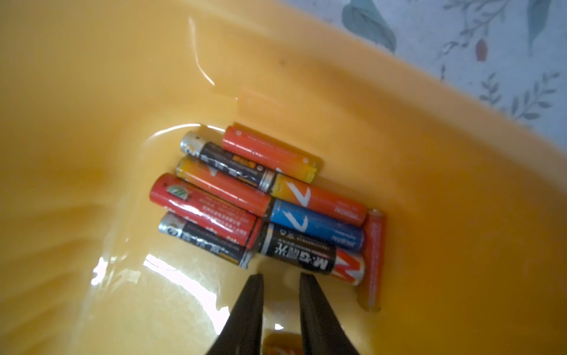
measured fingertip distance to the blue battery at pixel <292, 216> - 3 centimetres.
the shallow yellow-orange plastic storage box at pixel <119, 74> in-plane TCP correction - 6 centimetres left; 9 centimetres up.
fingertip centering move for the red battery at pixel <233, 223> - 2 centimetres left; 3 centimetres up.
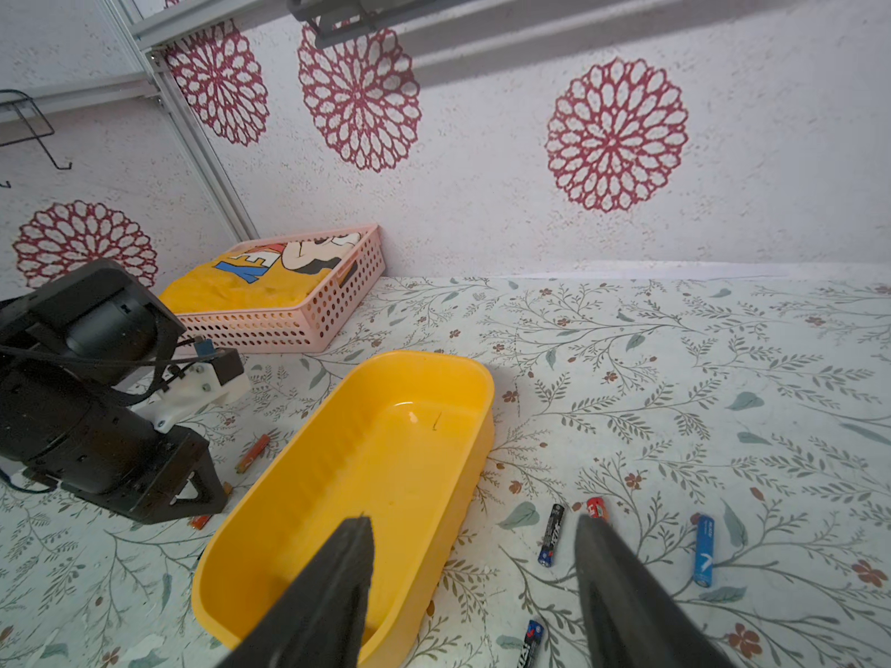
measured fingertip distance to the reddish battery at pixel <594, 503> - 23 centimetres.
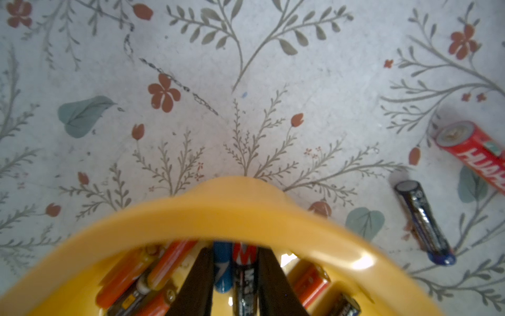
measured fingertip distance to the black battery at pixel <409, 190> - 9 centimetres.
